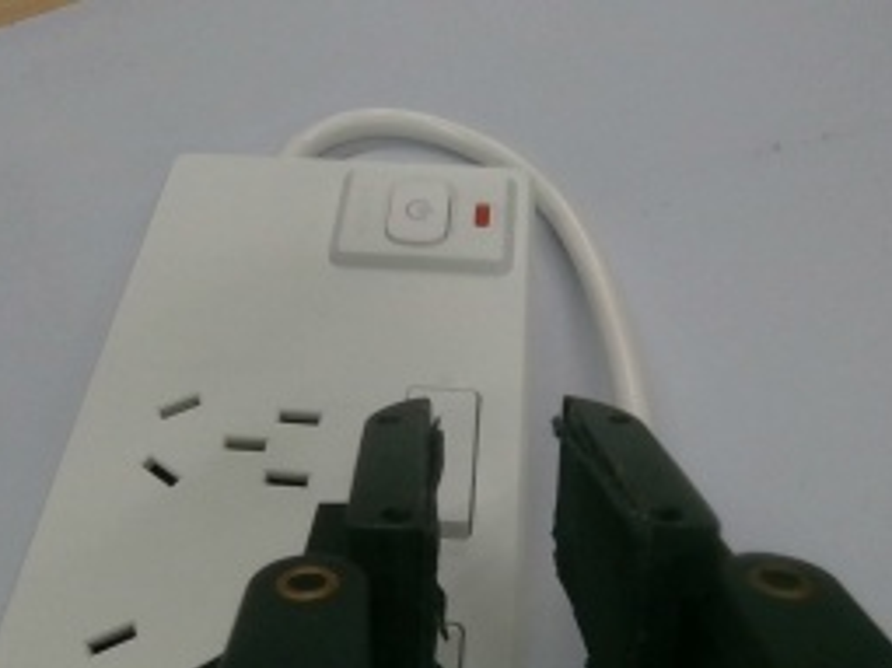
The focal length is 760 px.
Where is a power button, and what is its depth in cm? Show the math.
Location: (418, 215)
Endpoints: (390, 211), (449, 211)
Size in the image = 449 − 390 = 59 px
Physical size ≈ 1.3 cm
Depth = focal length × physical size / size in the image = 760 × 1.3 / 59 = 16.7 cm
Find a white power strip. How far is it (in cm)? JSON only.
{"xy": [327, 295], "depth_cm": 15.8}
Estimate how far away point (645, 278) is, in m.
0.19
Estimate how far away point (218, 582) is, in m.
0.13
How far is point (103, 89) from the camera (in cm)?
23.2
